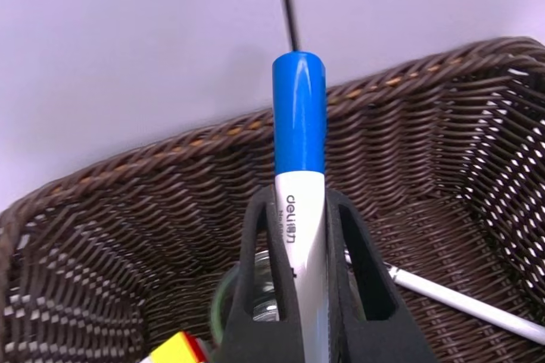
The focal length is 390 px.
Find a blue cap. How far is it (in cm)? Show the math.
Location: (297, 67)
Opposite edges: (298, 52), (301, 170)
Span in pixels = √((301 − 298)² + (170 − 52)²) = 118 px
True span ≈ 3.6 cm
Distance = focal length × true span / span in pixels = 390 × 3.6 / 118 = 11.9 cm
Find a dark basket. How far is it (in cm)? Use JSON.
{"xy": [490, 161], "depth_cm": 22.4}
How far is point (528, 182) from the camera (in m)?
0.20
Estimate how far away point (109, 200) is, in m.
0.21
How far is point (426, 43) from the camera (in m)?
0.19
